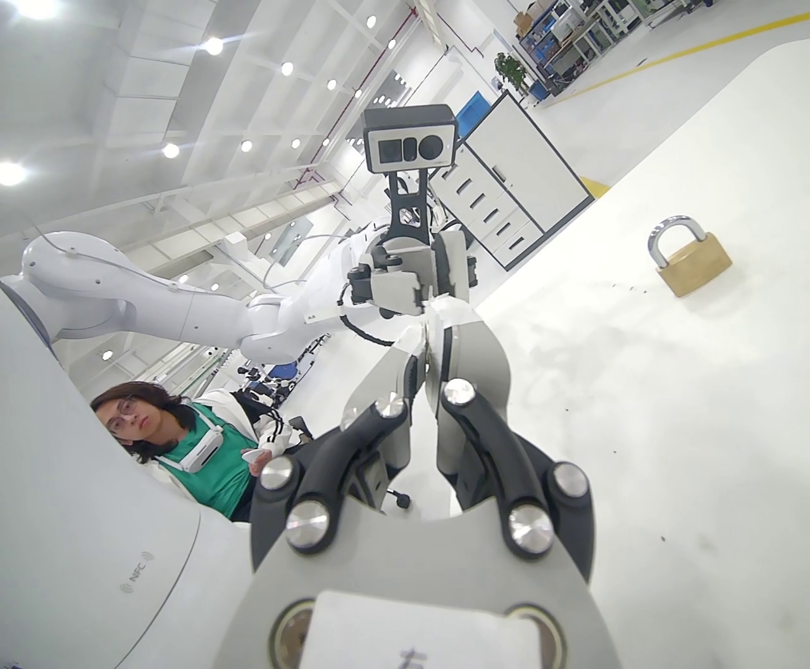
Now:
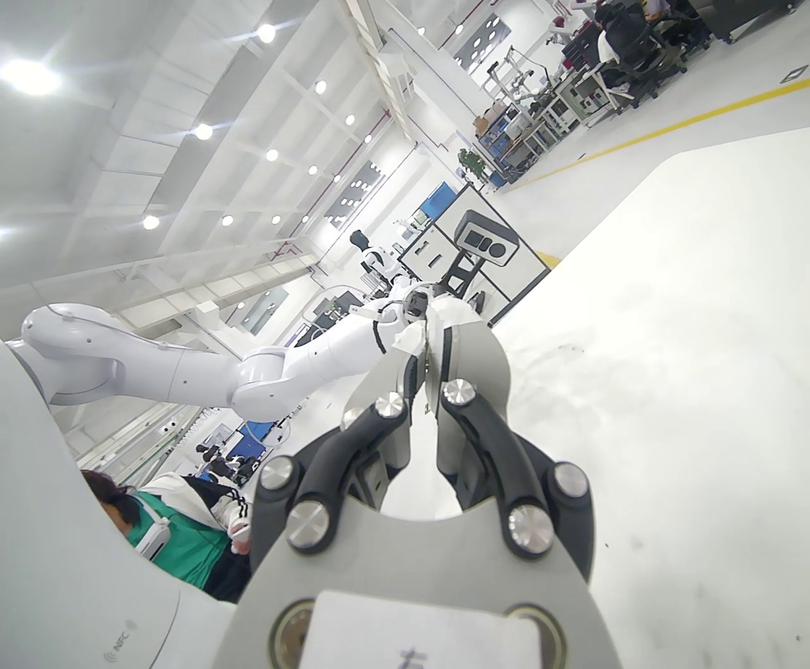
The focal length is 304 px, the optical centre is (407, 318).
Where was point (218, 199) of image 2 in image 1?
[235, 123]
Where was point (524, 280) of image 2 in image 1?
[563, 210]
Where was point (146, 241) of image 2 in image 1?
[169, 171]
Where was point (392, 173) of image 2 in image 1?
[419, 86]
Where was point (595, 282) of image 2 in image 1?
[667, 204]
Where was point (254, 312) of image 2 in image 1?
[281, 243]
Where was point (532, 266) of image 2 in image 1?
[574, 193]
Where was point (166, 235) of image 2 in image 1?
[187, 163]
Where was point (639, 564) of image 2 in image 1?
[701, 556]
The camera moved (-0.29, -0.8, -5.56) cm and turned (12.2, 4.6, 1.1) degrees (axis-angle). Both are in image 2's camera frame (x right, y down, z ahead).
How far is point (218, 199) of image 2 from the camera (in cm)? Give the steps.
Same point in image 1: (235, 123)
Lens distortion: too large to triangulate
Depth by eye ≈ 402.8 cm
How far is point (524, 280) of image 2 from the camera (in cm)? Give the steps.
Same point in image 1: (563, 210)
Lens distortion: small
Without the rotation = (563, 210) rotated by (-12.2, -4.6, -1.1) degrees = (525, 279)
Parallax in x = 525 − 524 = 1 px, too small to triangulate
Depth by eye ≈ 204.2 cm
